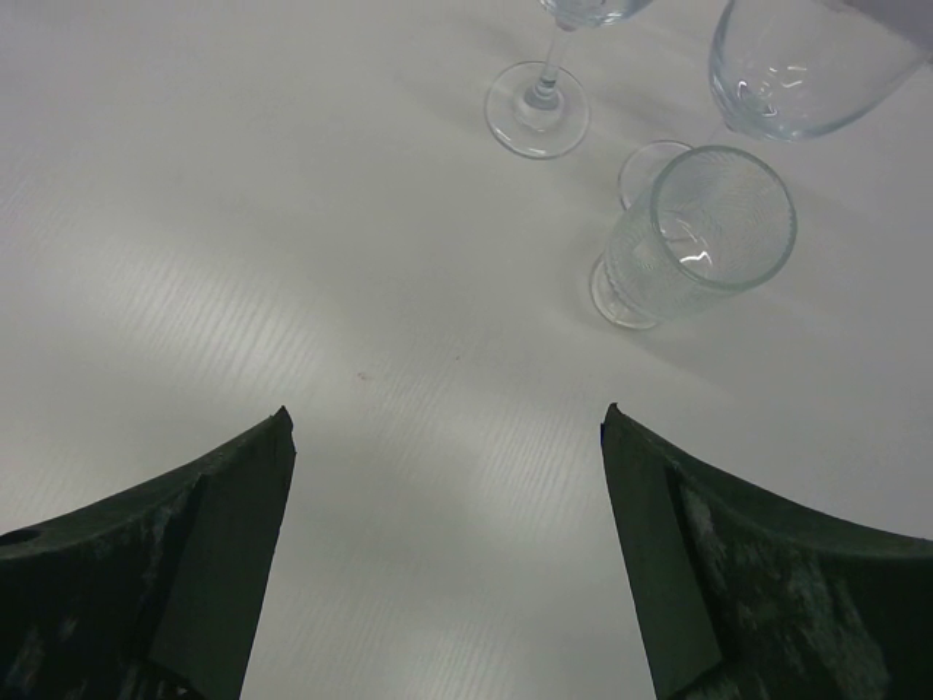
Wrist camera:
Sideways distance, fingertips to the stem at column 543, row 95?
Right 55 millimeters.
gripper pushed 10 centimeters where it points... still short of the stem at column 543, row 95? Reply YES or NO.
YES.
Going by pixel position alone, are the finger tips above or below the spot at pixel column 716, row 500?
Above.
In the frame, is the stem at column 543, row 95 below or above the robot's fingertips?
Above.
